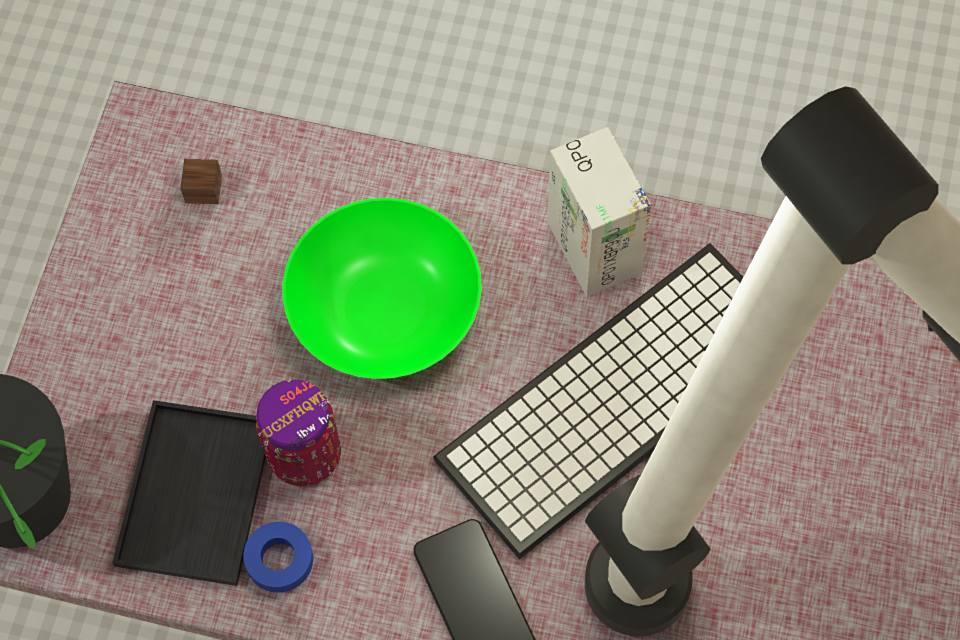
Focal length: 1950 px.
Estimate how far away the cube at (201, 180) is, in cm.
203.9
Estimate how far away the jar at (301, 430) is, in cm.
177.0
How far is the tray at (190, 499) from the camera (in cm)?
195.0
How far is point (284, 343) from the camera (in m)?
1.940
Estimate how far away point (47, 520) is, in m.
1.817
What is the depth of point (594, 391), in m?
1.896
